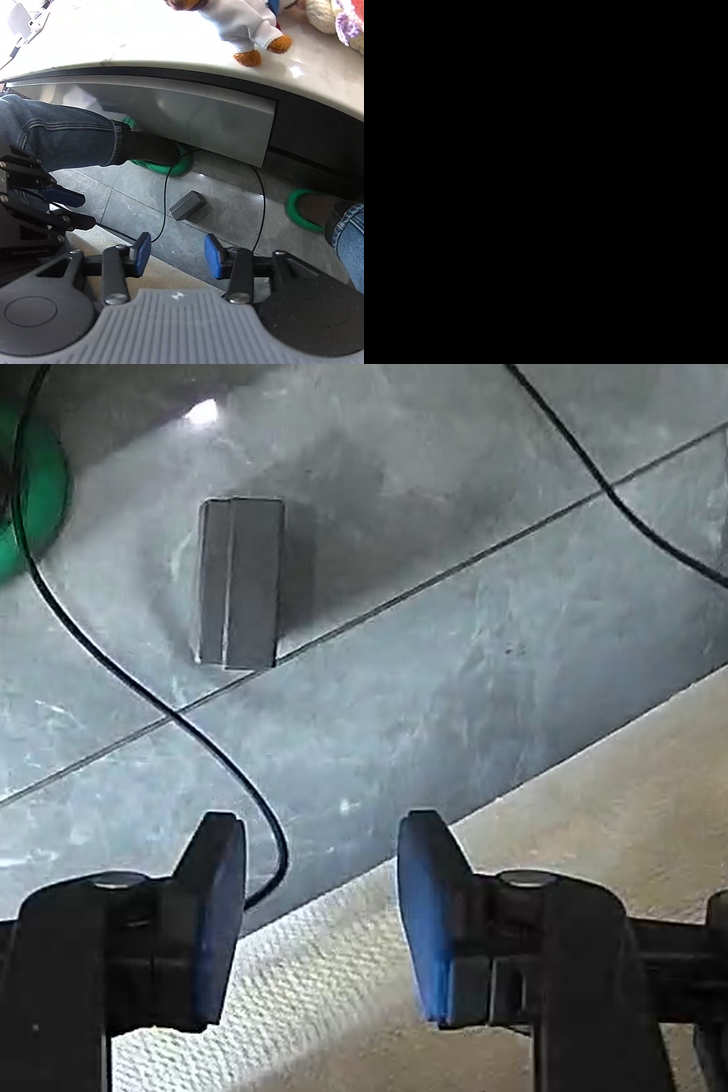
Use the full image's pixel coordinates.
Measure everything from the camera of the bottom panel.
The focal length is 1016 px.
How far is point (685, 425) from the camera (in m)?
0.544
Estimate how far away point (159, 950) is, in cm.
9.6
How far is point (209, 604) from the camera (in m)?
0.490
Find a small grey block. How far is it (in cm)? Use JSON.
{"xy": [238, 581], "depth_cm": 49.0}
